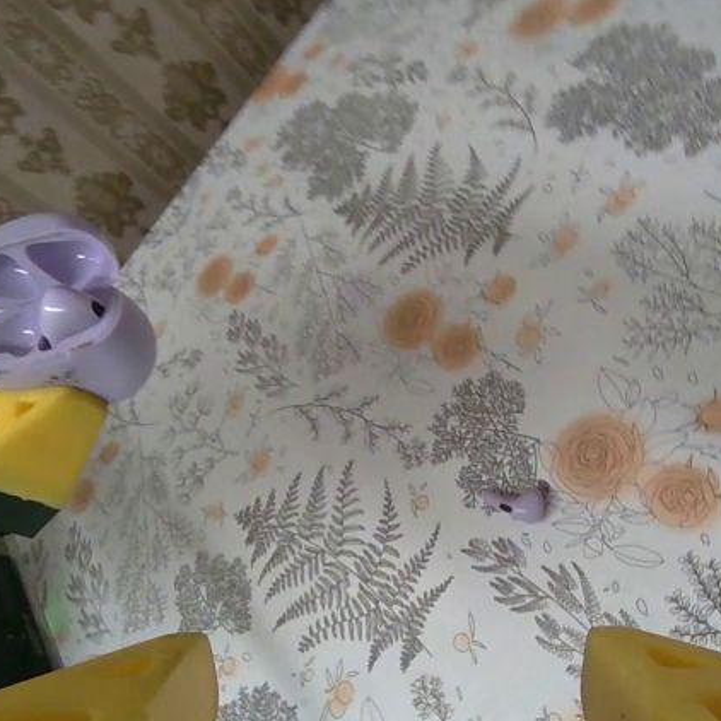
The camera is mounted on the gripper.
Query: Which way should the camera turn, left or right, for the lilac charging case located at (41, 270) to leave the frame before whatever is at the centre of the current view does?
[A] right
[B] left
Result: [A] right
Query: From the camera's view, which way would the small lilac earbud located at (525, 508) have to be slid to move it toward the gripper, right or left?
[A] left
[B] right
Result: [A] left
